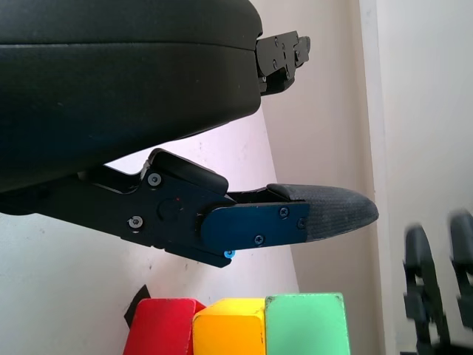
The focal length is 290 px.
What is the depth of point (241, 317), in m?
0.16
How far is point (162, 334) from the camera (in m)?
0.17
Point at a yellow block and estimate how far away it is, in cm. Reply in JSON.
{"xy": [227, 328], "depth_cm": 16.1}
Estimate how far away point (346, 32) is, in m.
0.57
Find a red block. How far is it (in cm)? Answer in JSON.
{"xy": [161, 325], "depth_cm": 17.5}
